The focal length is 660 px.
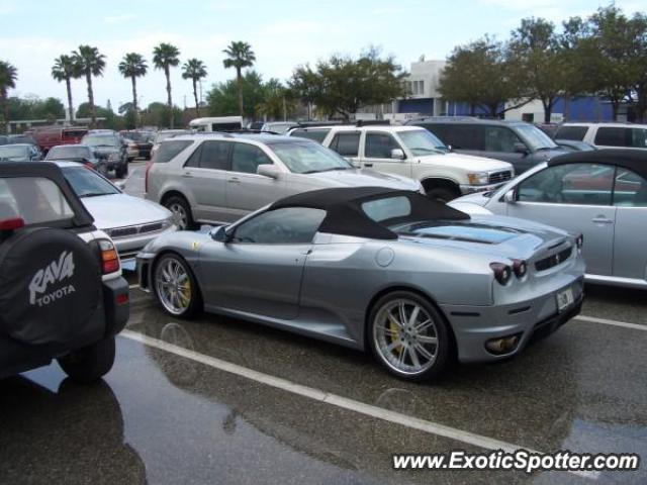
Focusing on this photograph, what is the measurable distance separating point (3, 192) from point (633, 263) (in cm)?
552

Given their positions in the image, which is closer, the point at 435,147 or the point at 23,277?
the point at 23,277

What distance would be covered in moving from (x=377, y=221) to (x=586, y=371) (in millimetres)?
1933

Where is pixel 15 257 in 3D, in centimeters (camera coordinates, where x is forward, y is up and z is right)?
(363, -8, -170)

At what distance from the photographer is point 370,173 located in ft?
33.4

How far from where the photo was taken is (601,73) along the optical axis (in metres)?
35.4

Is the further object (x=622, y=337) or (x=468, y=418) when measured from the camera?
(x=622, y=337)

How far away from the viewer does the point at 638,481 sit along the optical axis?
338cm

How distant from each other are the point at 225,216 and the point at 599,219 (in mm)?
5865

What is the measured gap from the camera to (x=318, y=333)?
203 inches

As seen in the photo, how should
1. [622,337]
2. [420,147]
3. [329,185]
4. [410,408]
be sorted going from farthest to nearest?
[420,147]
[329,185]
[622,337]
[410,408]

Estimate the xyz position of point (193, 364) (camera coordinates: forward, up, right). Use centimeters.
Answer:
(520, -96, -103)

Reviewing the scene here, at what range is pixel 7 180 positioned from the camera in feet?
13.8

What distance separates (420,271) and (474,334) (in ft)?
1.84

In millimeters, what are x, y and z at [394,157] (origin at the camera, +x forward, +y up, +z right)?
(11812, 1537, 1282)

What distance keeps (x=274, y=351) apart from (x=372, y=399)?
1250 millimetres

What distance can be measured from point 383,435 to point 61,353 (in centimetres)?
203

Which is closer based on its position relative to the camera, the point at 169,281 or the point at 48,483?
the point at 48,483

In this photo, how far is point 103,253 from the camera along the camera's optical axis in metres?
4.51

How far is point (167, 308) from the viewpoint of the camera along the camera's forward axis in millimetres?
6469

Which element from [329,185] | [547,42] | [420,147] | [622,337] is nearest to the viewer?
[622,337]

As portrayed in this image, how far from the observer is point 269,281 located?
17.9 feet

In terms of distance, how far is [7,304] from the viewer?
362cm
